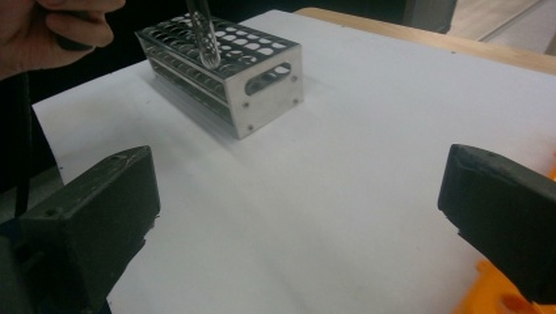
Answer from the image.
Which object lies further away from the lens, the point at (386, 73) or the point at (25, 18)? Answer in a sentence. Of the two, the point at (386, 73) and the point at (25, 18), the farther is the point at (386, 73).
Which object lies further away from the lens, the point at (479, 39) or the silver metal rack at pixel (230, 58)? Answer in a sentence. Of the two, the point at (479, 39) and the silver metal rack at pixel (230, 58), the farther is the point at (479, 39).
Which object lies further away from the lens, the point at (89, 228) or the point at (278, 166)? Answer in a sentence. Of the two, the point at (89, 228) and the point at (278, 166), the farther is the point at (278, 166).
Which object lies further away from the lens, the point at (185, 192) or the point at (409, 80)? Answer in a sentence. Of the two, the point at (185, 192) and the point at (409, 80), the farther is the point at (409, 80).
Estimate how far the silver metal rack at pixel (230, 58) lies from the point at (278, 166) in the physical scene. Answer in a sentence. Taking depth into account, the point at (278, 166) and the silver metal rack at pixel (230, 58) are 0.129 m apart.
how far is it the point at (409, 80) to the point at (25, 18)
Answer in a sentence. Measured in 3D, the distance from the point at (409, 80) to the point at (25, 18) is 0.394 m.
